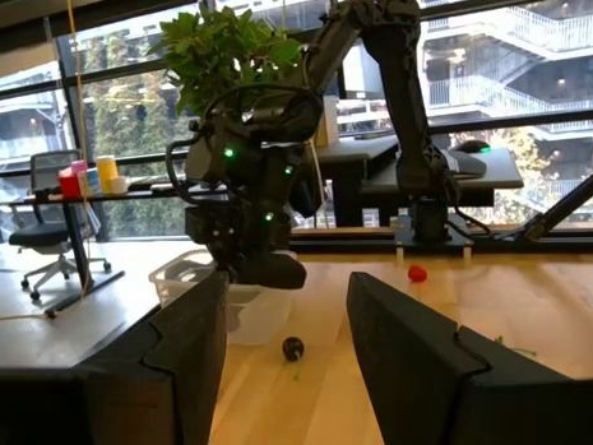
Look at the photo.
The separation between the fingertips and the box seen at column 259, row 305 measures 40.1 centimeters.
